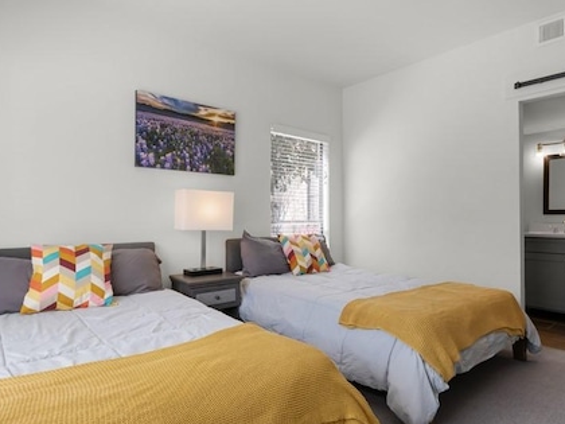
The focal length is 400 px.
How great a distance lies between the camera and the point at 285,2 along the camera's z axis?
312cm

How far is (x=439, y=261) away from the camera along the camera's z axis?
4014 mm

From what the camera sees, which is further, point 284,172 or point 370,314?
point 284,172

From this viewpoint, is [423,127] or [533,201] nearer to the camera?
[423,127]

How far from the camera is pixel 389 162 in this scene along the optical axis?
14.8ft

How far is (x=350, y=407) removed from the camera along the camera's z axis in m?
1.46

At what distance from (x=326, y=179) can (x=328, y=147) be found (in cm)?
39

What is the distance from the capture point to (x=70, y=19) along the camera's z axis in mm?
3052

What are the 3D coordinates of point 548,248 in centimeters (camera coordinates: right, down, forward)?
(299, 42, 438)

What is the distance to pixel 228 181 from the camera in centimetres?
389

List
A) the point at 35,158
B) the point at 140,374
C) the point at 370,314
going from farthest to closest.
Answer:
1. the point at 35,158
2. the point at 370,314
3. the point at 140,374

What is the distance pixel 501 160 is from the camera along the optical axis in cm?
360

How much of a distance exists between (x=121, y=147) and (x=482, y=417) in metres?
3.12

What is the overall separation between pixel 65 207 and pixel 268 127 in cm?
211

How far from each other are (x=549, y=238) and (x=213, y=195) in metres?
3.75

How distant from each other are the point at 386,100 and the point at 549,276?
2.69 metres

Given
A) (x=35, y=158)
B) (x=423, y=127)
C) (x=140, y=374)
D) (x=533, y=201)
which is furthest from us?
(x=533, y=201)

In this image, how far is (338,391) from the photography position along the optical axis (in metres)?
1.46

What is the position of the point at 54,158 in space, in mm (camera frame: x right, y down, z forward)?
(-1620, -374, 2904)

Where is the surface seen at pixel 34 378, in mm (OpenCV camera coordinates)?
(-814, 550, 1291)

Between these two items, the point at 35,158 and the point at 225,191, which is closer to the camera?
the point at 35,158

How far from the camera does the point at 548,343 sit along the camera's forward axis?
343 centimetres

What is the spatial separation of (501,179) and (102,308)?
3403 mm
